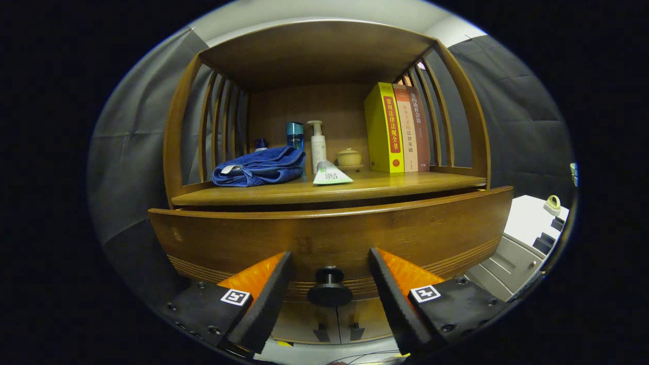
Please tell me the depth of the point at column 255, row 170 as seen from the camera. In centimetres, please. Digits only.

29.1

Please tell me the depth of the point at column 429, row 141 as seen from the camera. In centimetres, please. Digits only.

36.9

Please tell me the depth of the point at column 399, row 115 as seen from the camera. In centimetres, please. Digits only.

36.3

